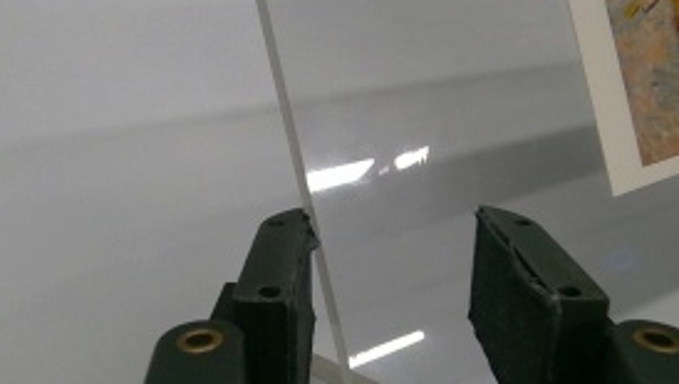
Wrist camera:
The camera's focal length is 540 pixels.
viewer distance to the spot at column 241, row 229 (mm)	193
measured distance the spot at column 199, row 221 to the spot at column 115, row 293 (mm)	39
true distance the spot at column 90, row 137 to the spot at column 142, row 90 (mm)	35
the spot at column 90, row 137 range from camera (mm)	210
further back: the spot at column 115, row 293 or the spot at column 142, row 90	spot at column 142, row 90
